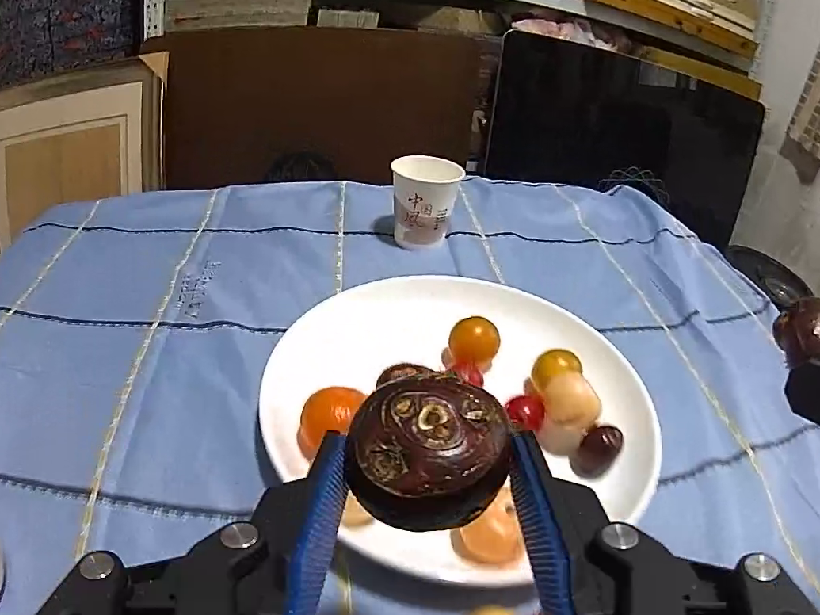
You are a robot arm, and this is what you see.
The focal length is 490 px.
> Should the dark maroon fruit at (x=600, y=447) be slid right or left to be centred horizontally, assuming the camera doesn't move?
left
> depth check: moving the dark maroon fruit at (x=600, y=447) to the white paper cup, does it go closer to the camera or farther from it?
farther
> Going by the photo, to move the dark maroon fruit at (x=600, y=447) to where the white plate at (x=366, y=329) is, would you go right or left?
left
> Is the white paper cup too wide for the robot's fingers, which open to 0.04 m? Write 1 for yes and 0 for no.
1
> In the frame, is the white paper cup to the right or to the left of the dark maroon fruit at (x=600, y=447)?
left
> To reach the dark maroon fruit at (x=600, y=447) in this image, which way should the white plate at (x=366, y=329) go vertically?
down
